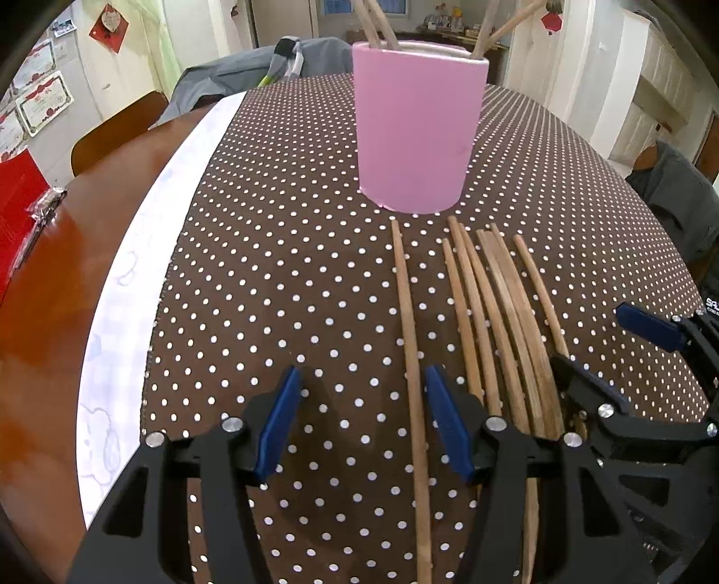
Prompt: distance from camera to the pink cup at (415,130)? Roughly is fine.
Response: 12 cm

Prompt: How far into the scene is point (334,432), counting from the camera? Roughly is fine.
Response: 11 cm

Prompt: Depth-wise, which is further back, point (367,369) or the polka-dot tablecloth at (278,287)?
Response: The polka-dot tablecloth at (278,287)

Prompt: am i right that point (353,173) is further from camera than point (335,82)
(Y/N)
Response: N

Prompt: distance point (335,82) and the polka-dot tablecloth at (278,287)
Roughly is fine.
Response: 42 cm

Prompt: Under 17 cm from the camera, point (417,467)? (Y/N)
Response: Y

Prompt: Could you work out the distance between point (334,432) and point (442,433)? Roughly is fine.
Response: 5 cm

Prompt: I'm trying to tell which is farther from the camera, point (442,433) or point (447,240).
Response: Point (447,240)

